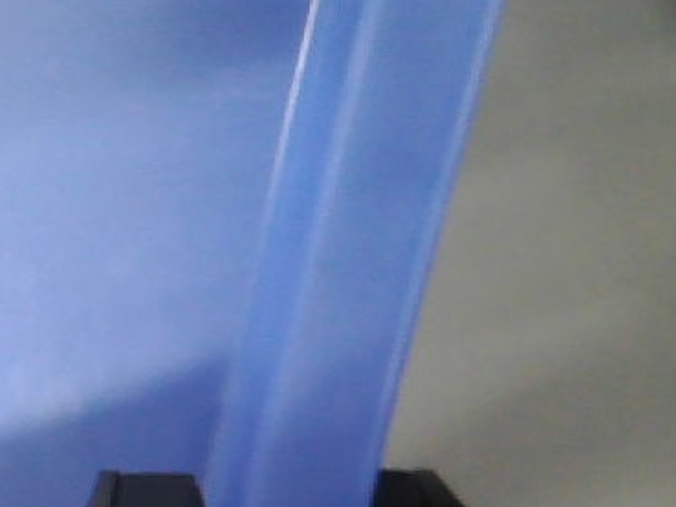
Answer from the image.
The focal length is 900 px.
Q1. farther from camera: the spot at x=33, y=39 than the spot at x=435, y=132? Answer yes or no.
A1. Yes.

Q2. Give me the range from the camera to the spot at x=246, y=176. Give it in centimeters. Digits only.
A2. 15.3

Q3. Given 29 centimeters, is the spot at x=255, y=290 nearer the camera than that? Answer yes or no.
A3. Yes.

Q4. Estimate the distance between the camera and the spot at x=294, y=198. Give it in centimeters. Digits only.
A4. 14.6

Q5. What's the camera's distance to the spot at x=174, y=317 (centimeters)? Digits only.
A5. 14.8

